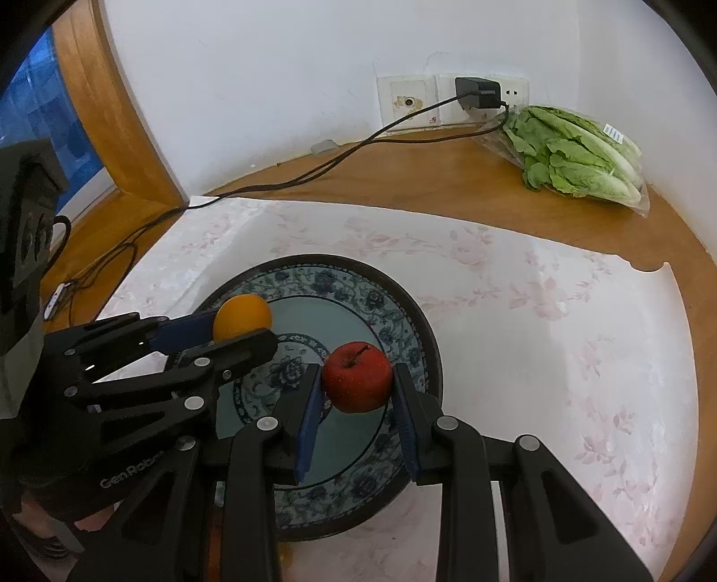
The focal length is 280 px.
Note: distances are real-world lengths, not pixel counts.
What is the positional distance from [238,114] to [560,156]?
411 millimetres

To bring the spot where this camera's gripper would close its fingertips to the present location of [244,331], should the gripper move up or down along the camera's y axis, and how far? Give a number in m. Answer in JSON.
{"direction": "up", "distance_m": 0.020}

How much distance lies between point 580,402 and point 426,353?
9.9 cm

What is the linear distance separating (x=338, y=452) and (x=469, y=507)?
91 mm

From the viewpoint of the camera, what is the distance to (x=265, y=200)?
29.9 centimetres

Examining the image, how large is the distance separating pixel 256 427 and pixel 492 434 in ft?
0.37

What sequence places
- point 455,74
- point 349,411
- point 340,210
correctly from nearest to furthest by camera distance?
point 349,411
point 340,210
point 455,74

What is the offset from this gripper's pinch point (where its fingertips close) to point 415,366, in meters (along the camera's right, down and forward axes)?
(0.028, -0.003, 0.009)

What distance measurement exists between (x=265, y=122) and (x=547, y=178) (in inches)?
14.46

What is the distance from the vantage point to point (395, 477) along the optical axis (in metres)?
0.10

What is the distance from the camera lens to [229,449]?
0.221 feet

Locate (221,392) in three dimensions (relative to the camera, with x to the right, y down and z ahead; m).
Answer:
(-0.087, 0.058, 0.154)

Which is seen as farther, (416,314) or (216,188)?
(216,188)

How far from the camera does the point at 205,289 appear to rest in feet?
0.72

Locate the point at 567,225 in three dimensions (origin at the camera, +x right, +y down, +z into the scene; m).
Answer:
(0.197, -0.071, 0.199)

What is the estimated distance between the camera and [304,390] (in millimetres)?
98

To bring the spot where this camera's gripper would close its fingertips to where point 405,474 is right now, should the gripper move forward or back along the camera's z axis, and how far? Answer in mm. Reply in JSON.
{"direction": "back", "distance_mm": 28}

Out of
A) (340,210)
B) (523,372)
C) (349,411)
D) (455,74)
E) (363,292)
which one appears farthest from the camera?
(455,74)

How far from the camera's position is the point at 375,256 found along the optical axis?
0.21m

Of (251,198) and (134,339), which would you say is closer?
(134,339)

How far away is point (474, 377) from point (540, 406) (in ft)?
0.14

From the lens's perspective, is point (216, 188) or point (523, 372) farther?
point (216, 188)

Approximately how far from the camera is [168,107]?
0.24 metres

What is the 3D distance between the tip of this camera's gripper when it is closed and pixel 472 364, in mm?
65

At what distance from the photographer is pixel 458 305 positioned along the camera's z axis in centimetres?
16.8

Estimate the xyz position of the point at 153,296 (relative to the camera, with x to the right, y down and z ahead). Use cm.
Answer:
(-21.3, -0.5, 23.1)

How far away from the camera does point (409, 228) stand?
0.22 m
